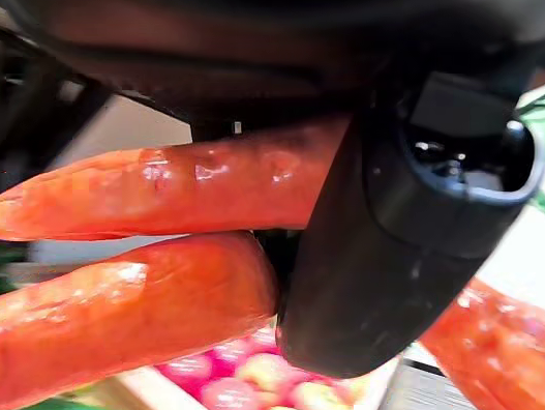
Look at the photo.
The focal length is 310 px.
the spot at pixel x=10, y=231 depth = 8.4 cm
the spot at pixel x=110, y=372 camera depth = 7.3 cm
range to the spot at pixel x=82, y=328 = 6.9 cm
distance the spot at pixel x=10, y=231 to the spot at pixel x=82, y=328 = 3.6 cm
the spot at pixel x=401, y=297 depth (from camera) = 6.4 cm
